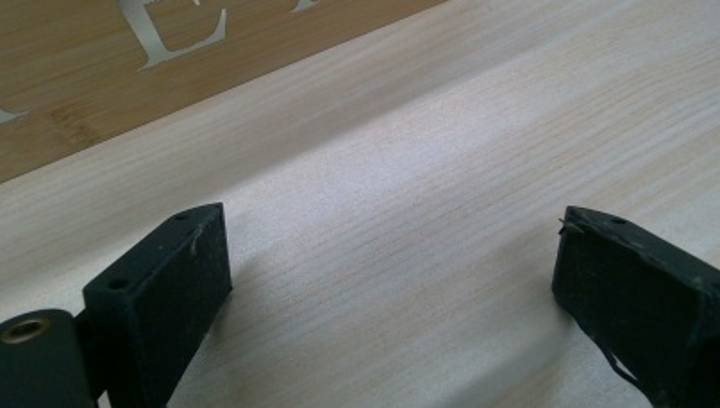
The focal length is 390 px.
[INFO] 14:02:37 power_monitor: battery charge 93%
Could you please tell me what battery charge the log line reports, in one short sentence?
The log line reports a battery charge of 93%.
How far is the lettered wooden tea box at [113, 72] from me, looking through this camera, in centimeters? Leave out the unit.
10.6
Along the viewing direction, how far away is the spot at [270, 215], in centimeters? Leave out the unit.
10.9
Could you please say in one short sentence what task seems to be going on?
The task isn't clear, as the gripper is just positioned over a bare patch of the surface without holding anything.
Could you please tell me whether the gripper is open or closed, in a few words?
The gripper is open.
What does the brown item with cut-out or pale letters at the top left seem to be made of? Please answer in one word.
Wood
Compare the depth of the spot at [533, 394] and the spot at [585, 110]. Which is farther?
spot at [585, 110]
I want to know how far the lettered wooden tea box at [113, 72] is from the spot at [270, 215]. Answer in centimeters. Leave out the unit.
5.8
